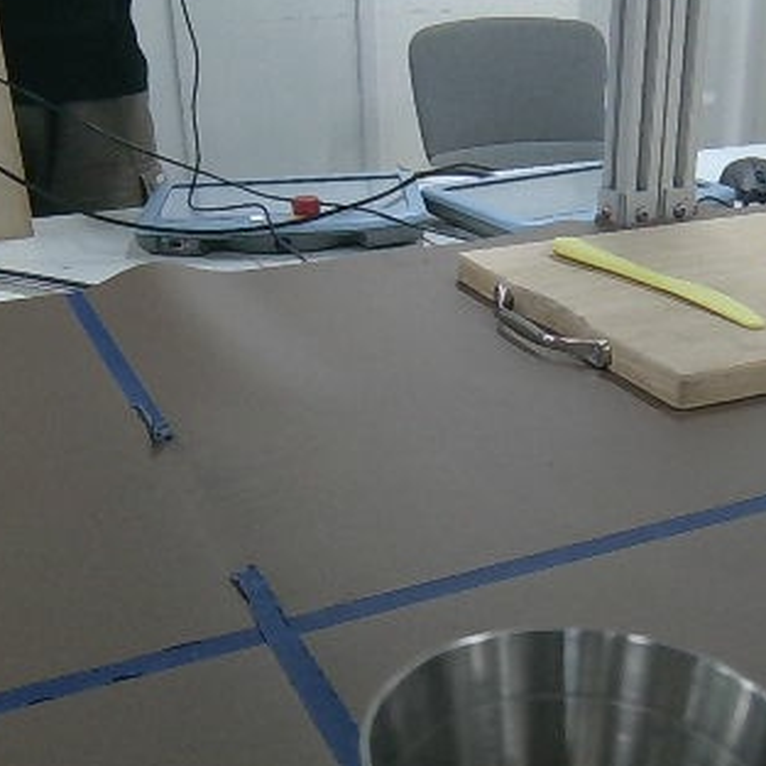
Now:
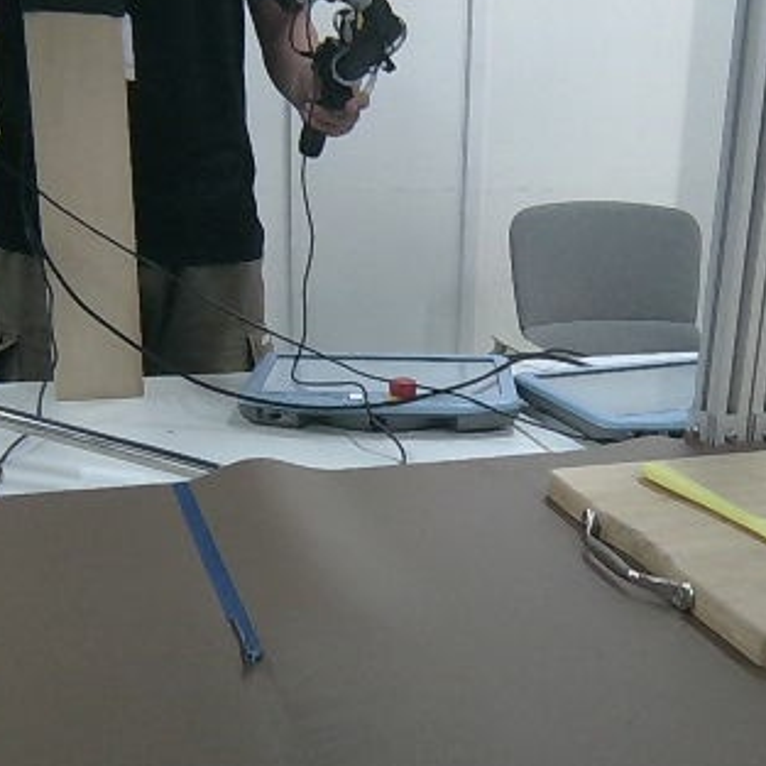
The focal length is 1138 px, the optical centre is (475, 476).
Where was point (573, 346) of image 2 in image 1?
[481, 162]
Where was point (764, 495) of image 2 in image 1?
[677, 261]
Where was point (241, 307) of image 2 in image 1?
[128, 136]
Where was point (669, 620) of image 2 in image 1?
[586, 377]
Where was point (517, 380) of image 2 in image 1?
[424, 194]
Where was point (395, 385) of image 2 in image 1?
[298, 204]
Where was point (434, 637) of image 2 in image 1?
[349, 407]
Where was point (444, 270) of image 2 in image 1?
[343, 103]
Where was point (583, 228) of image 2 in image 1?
[484, 46]
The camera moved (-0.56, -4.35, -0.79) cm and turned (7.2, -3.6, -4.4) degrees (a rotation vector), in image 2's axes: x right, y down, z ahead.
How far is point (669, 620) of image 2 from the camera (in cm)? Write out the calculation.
In image 1: (586, 377)
Lens distortion: small
With the camera's turn undone = (586, 377) rotated by (-7.2, 3.6, 4.4) degrees = (660, 532)
Shift in y = 532 - 620 = -88 px
Pixels from centre = 532 - 476 = 56 px
Depth = (focal length × move down - pixels from centre × move ahead) / shift = (1138 × (-4.35) - 56 × (-0.79)) / (-88) = (-4950.3 - (-44.24)) / (-88) = -4906.06 / (-88) = 55.8 cm
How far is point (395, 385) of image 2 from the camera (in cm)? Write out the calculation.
In image 1: (298, 204)
Lens distortion: small
With the camera's turn undone = (298, 204) rotated by (-7.2, 3.6, 4.4) degrees = (389, 343)
Shift in y = 343 - 385 = -42 px
Pixels from centre = 343 - 476 = -133 px
Depth = (focal length × move down - pixels from centre × move ahead) / shift = (1138 × (-4.35) - (-133) × (-0.79)) / (-42) = (-4950.3 - 105.07) / (-42) = -5055.37 / (-42) = 120.4 cm
